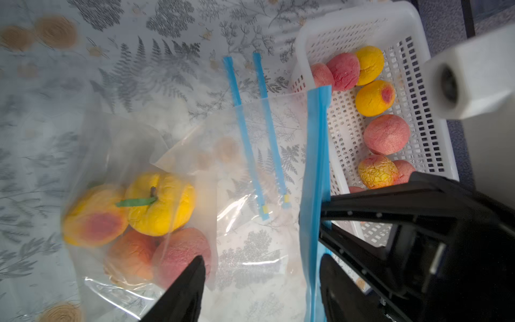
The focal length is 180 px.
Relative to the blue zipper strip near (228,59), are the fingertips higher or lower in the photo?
The fingertips are lower in the photo.
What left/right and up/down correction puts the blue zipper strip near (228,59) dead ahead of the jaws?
Shift 0.053 m to the left and 0.091 m up.
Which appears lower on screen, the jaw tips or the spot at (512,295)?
In the shot, the spot at (512,295) appears lower than the jaw tips.
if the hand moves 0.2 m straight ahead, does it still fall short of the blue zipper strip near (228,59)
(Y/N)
Y.
